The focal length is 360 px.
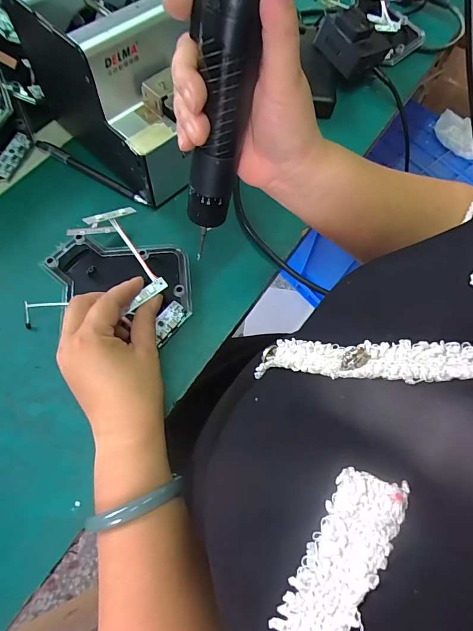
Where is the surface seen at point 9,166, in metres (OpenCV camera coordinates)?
(-0.263, -0.172, 0.421)

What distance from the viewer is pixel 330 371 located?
7.47 inches

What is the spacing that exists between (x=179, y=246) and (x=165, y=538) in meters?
0.266

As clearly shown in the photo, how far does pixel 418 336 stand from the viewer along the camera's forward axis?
0.169m

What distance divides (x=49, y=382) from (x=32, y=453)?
0.062 m

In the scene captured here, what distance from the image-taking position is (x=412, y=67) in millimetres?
550

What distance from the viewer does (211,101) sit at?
229 millimetres

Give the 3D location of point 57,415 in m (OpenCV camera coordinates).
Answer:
(-0.161, 0.090, 0.328)

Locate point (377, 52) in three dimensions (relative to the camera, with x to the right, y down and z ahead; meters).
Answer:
(0.189, -0.354, 0.491)

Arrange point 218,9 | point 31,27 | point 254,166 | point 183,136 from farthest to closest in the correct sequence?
point 31,27
point 254,166
point 183,136
point 218,9

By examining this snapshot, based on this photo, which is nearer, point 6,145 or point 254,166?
point 254,166

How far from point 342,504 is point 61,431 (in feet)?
0.896

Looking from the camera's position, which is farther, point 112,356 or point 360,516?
point 112,356

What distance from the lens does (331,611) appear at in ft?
0.377

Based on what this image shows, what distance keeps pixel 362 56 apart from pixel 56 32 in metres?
0.377

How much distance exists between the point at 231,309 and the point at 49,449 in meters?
0.209

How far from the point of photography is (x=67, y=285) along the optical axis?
0.371 meters

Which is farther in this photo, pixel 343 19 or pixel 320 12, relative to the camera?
pixel 320 12

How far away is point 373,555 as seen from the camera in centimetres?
11.6

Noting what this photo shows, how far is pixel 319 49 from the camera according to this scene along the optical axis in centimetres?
50.8

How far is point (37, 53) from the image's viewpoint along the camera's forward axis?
375 millimetres

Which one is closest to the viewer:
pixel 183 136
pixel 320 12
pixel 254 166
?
pixel 183 136

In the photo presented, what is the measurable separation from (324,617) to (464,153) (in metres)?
1.219
